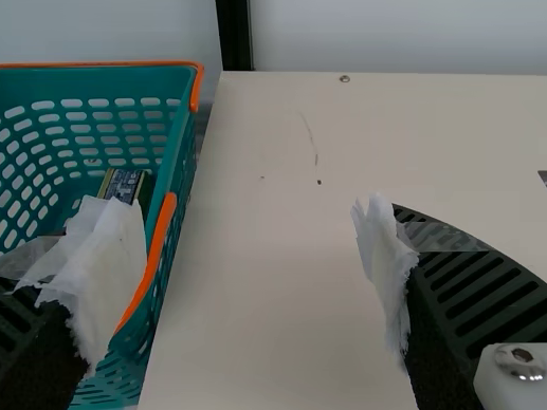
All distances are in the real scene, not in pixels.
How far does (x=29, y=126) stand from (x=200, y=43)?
258 millimetres

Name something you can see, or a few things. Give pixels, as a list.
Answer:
- basket [103,62]

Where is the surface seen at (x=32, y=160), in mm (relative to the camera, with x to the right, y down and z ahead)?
(-317, -59, 547)

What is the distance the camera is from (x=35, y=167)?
552 mm

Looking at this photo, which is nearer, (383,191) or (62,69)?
(383,191)

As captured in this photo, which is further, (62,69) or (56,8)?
(56,8)

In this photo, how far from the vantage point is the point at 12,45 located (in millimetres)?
631

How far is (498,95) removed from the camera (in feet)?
1.72

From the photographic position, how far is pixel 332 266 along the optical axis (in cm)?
35.8

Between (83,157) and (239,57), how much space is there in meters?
0.26

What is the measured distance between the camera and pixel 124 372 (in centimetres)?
32.2

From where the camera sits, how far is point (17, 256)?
0.10 m

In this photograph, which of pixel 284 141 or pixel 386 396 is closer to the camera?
pixel 386 396

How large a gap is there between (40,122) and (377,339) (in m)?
0.50

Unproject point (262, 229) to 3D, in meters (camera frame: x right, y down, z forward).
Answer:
(-0.010, 0.023, 0.387)

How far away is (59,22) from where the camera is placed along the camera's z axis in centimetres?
60.2

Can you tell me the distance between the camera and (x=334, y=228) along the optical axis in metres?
0.39

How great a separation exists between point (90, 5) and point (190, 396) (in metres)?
0.55
